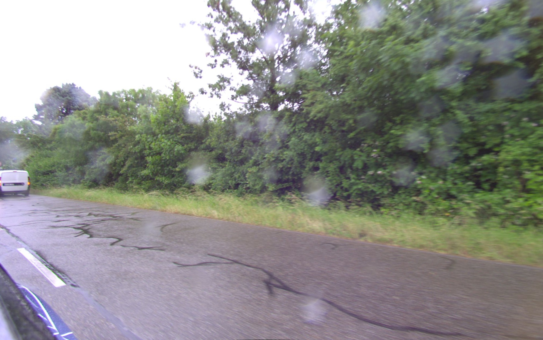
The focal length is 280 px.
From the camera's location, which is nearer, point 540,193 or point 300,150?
point 540,193

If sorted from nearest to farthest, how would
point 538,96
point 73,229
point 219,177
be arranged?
point 538,96, point 73,229, point 219,177

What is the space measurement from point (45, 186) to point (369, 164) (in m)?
24.6

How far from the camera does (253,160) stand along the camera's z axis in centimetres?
1166

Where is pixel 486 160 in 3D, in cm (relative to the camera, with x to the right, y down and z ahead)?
(510, -20, 657)

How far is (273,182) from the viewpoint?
11.0 m

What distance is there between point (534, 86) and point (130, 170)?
18.0 meters

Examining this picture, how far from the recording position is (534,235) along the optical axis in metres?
5.50

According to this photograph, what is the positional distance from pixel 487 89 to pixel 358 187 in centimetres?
441

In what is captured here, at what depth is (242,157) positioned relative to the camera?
11839mm

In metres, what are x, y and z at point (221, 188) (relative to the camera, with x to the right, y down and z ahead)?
(-2.09, 0.87, 12.84)

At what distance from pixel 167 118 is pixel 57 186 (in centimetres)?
1223

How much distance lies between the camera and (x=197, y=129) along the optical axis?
14921 mm

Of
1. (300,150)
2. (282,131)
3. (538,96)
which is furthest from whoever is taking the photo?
(282,131)

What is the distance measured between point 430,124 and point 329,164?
3235mm

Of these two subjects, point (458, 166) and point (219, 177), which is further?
point (219, 177)

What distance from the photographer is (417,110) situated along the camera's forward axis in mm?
7383

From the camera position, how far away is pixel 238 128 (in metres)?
12.4

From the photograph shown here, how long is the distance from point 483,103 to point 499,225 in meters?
2.76

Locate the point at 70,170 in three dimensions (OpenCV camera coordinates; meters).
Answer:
(-14.82, 0.12, 21.25)

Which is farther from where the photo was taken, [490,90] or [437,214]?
[490,90]

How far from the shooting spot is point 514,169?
238 inches

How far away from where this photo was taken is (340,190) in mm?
9179
